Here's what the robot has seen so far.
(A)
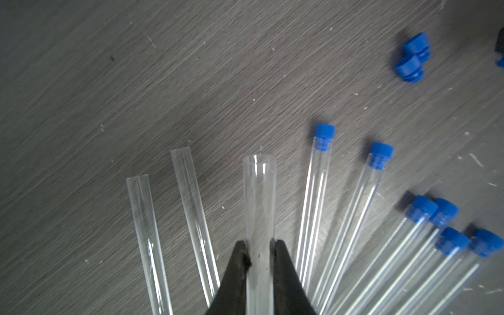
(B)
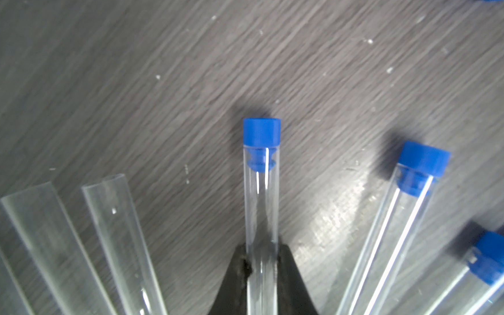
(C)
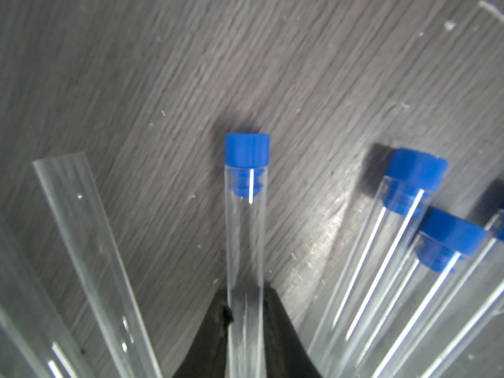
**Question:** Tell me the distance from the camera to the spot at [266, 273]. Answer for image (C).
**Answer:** The depth is 9.5 cm.

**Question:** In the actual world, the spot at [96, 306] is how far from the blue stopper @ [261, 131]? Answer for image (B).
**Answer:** About 12.4 cm apart.

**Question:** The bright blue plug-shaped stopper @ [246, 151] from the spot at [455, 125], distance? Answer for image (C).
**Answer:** Straight line: 7.8 cm.

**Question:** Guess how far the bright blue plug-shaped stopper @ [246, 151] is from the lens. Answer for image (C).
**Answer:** It's about 7.0 cm away.

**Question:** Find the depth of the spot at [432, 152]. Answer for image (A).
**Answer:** I'd say 16.0 cm.

